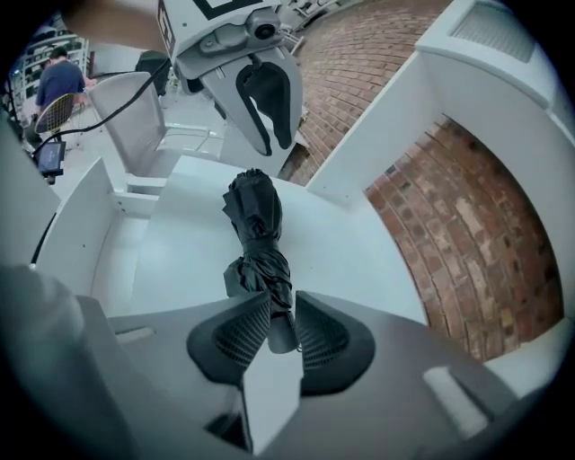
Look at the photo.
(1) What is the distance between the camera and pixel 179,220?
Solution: 7.5 in.
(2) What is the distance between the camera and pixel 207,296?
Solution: 6.3 in.
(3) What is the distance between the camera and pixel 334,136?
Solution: 27.7 in.
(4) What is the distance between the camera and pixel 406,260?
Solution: 14.4 in.
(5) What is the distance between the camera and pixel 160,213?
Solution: 6.9 in.
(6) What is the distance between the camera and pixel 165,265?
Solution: 5.9 in.
